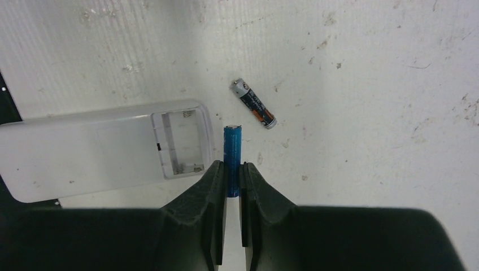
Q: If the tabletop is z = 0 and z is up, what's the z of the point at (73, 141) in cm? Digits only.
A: 1.7
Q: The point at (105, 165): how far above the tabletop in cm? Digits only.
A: 1.7
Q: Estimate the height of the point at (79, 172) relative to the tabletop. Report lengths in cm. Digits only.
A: 1.8
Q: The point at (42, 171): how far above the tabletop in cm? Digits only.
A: 1.8
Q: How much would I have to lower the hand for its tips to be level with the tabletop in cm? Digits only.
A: 4.1
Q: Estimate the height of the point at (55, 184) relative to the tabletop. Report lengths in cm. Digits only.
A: 1.8
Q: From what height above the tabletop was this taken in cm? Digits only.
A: 17.4
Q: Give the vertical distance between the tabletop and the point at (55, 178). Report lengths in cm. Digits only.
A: 1.8
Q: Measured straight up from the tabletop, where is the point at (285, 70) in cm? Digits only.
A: 0.0
